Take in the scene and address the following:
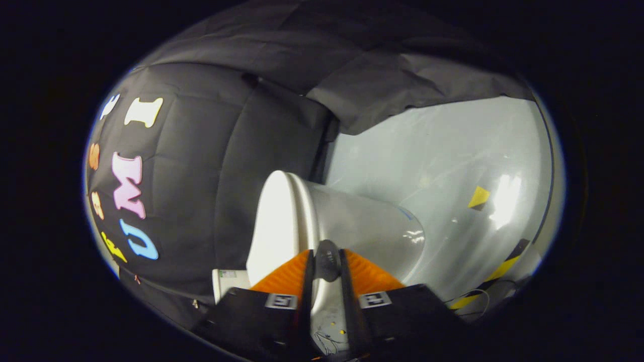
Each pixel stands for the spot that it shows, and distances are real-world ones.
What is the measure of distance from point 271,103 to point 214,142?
310mm

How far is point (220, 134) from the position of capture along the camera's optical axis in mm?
532

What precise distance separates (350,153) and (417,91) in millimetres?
388

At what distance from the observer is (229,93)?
19.27 inches

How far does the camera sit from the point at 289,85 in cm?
56.6

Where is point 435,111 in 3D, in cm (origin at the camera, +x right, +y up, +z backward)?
(30.7, 24.7, -34.3)

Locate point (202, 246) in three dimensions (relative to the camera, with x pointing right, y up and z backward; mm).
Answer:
(-642, -347, -613)

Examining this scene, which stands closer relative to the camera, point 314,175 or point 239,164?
point 239,164

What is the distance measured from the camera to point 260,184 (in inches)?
27.37

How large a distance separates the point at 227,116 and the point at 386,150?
62.9 centimetres

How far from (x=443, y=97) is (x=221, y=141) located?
2.589 ft

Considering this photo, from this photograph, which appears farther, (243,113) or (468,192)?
(243,113)

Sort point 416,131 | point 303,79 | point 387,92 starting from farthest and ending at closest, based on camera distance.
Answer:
1. point 303,79
2. point 387,92
3. point 416,131

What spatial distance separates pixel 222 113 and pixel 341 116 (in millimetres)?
522

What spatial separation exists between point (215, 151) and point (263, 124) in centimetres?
24.2

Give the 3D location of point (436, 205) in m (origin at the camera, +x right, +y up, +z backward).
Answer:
(0.264, -0.049, -0.335)

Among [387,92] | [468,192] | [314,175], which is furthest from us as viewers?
[314,175]

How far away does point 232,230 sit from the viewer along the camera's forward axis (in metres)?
0.68

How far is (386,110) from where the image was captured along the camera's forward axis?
1.735 ft

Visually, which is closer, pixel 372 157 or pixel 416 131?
pixel 416 131

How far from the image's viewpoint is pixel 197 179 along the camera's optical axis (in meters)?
0.53

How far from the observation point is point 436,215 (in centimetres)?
32.6

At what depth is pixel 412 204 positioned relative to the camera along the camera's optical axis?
40.1 cm
